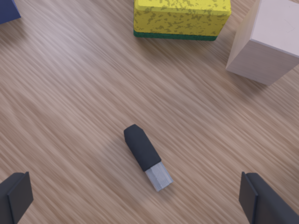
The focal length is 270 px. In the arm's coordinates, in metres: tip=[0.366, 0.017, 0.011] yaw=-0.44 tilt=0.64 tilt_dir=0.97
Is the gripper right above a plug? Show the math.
Plug: at (147, 156)
Spot straight below the gripper: (132, 188)
Gap right in the picture: about 0.008 m
Gap up in the picture: about 0.018 m
Picture right, in the arm's axes = (cos(yaw), sin(yaw)) = (cos(-0.44), sin(-0.44)) = (0.905, -0.426)
Picture up, in the arm's axes = (-sin(yaw), cos(yaw)) = (0.426, 0.905)
Move = gap right * picture right + gap up * picture up = 0.008 * (0.905, -0.426) + 0.018 * (0.426, 0.905) = (0.015, 0.013) m
Goal = tip + move = (0.366, 0.017) + (0.015, 0.013) = (0.381, 0.030) m
Length of the move = sqrt(0.015^2 + 0.013^2) = 0.01985 m
Lined up (within 0.02 m)? 0.01985 < 0.02, so yes
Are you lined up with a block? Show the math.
Block: at (266, 42)
Spot straight below the gripper: (132, 188)
Gap right in the picture: about 0.081 m
Gap up in the picture: about 0.087 m
Picture right, in the arm's axes = (cos(yaw), sin(yaw)) = (cos(-0.44), sin(-0.44)) = (0.905, -0.426)
Picture up, in the arm's axes = (-sin(yaw), cos(yaw)) = (0.426, 0.905)
Move = gap right * picture right + gap up * picture up = 0.081 * (0.905, -0.426) + 0.087 * (0.426, 0.905) = (0.110, 0.044) m
Goal = tip + move = (0.366, 0.017) + (0.110, 0.044) = (0.476, 0.061) m
Length of the move = sqrt(0.110^2 + 0.044^2) = 0.118 m
Lined up (within 0.02 m)? 0.118 >= 0.02, so no
